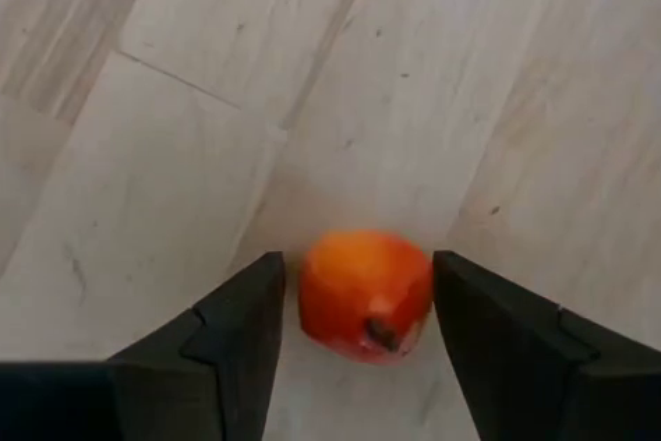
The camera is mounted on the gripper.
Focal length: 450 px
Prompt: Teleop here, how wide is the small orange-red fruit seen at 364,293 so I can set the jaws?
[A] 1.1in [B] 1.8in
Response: A

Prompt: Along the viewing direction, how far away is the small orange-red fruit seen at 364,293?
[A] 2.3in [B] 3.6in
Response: B

